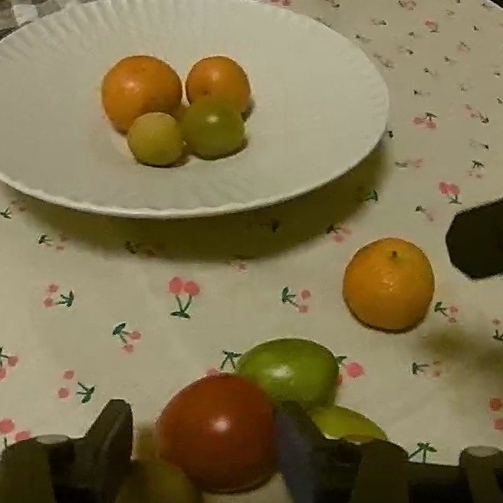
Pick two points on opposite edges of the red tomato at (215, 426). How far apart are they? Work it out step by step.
Actual size ~ 3.5 cm
Edges: (211, 376), (221, 492)
Size in the image = sqrt((221 - 211)**2 + (492 - 376)**2) = 116 px
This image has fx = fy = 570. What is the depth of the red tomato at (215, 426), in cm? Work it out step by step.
Distance from the camera = focal length * actual size / size in the image = 570 * 3.5 / 116 = 17.2 cm
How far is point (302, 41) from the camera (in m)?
0.312
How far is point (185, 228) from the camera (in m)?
0.250
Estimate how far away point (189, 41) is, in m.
0.328
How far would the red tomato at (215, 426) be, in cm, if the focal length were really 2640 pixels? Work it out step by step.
Distance from the camera = focal length * actual size / size in the image = 2640 * 3.5 / 116 = 79.7 cm
